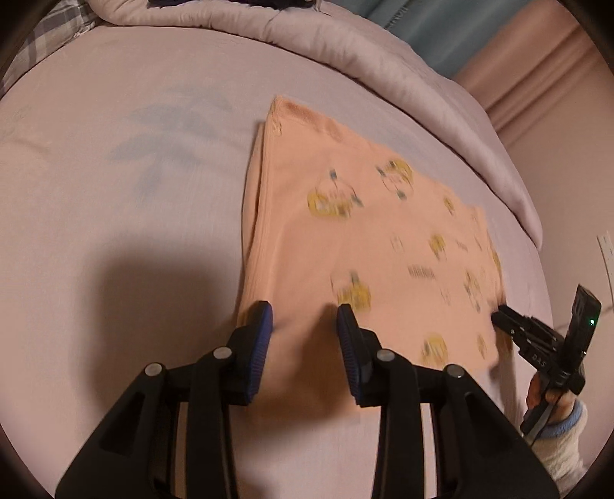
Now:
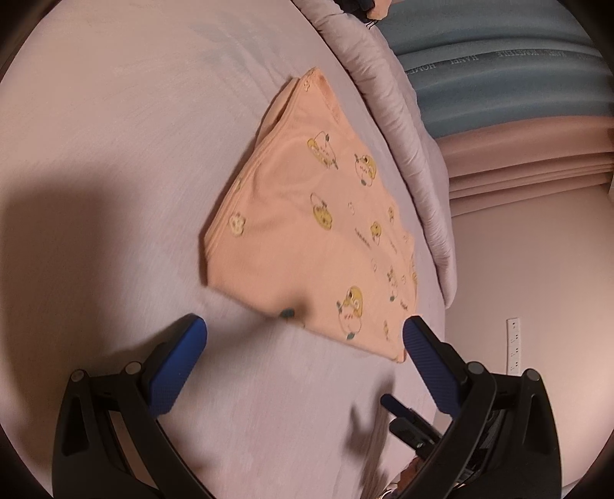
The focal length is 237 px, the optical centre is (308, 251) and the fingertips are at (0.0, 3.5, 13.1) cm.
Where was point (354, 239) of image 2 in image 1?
[410, 286]
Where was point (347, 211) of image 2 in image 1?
[393, 254]
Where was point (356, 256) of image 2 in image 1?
[418, 305]
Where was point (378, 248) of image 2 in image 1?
[445, 265]
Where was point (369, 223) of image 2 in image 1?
[426, 242]
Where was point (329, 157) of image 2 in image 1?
[345, 198]
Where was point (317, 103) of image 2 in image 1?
[301, 140]
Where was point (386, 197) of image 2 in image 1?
[435, 188]
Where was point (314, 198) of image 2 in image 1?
[337, 283]
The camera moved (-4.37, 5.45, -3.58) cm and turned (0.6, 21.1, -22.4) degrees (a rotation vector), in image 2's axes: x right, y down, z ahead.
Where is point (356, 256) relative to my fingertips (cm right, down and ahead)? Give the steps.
In image 1: (418, 305)
Lens distortion: too large to triangulate
Depth by eye: about 21.7 cm
Right of the camera = (x - centre x) * depth / focal length = (356 - 308) * 21.7 / 237 = 4.4 cm
Down from the camera = (y - centre y) * depth / focal length = (256 - 251) * 21.7 / 237 = 0.5 cm
Offset = (right, down, depth) - fingertips = (4.4, 0.5, 21.7) - (0.0, 3.5, 13.1) = (4.4, -3.0, 8.6) cm
If I closed now, would that point be between the fingertips? no
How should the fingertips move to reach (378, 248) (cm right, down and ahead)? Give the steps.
In image 1: (445, 265)
Lens distortion: too large to triangulate
Depth by eye: about 26.8 cm
Right of the camera: about 8.2 cm
Down from the camera: about -0.4 cm
Offset = (right, down, depth) - fingertips = (8.2, -0.4, 26.8) - (0.0, 3.5, 13.1) = (8.2, -3.9, 13.7) cm
If I closed now, would that point be between the fingertips? no
